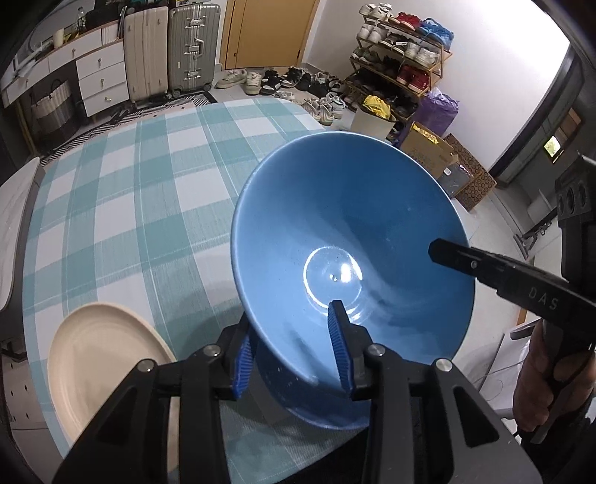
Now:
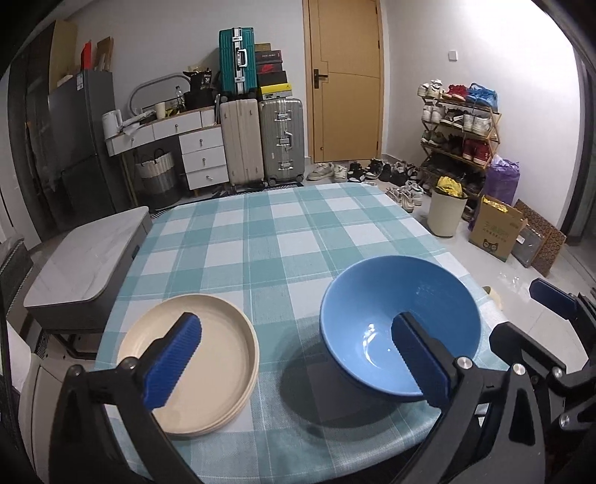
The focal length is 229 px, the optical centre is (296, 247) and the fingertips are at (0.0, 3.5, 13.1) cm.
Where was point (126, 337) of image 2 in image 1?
[48, 371]
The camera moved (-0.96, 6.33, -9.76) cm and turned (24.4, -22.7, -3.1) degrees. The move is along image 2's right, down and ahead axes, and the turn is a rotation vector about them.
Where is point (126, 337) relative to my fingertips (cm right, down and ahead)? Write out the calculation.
In image 1: (48, 371)
Lens distortion: too large to triangulate
Depth by eye ≈ 23.0 cm
Right of the camera ≈ -23.3 cm
Down from the camera ≈ 12.3 cm
From the fingertips = (right, down, depth) - fingertips = (-23.3, 12.3, 23.0) - (0.0, 3.5, 13.1) = (-23.3, 8.8, 9.9) cm
Would the fingertips close on that exact spot? no
